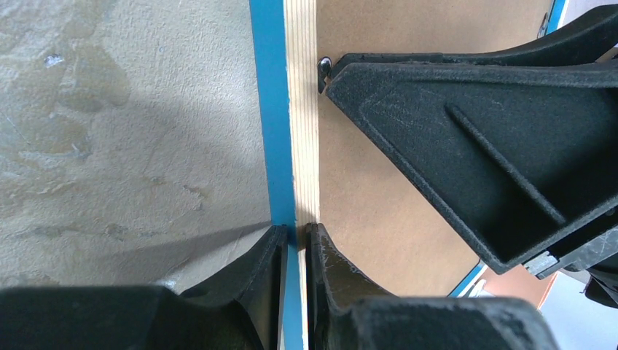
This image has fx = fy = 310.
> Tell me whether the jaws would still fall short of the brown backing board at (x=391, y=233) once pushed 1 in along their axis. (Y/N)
Y.
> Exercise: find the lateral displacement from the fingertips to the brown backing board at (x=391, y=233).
I'd say 2.6 in to the right.
